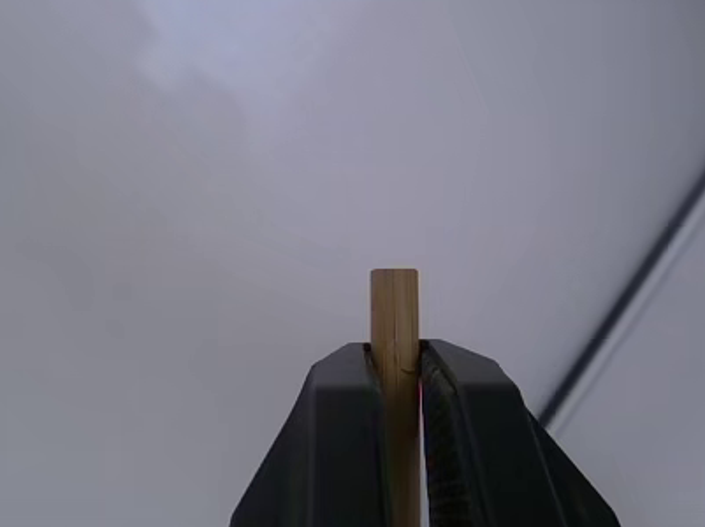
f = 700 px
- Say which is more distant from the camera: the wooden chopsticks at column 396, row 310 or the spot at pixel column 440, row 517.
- The wooden chopsticks at column 396, row 310 lies farther out.
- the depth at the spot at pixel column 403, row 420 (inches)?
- 3.9 in.
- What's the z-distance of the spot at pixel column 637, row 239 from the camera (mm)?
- The depth is 725 mm.
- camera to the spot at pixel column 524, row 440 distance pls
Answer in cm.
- 7.3 cm from the camera.
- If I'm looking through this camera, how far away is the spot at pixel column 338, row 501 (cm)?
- Around 6.2 cm.
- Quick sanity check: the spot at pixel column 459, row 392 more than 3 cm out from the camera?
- yes
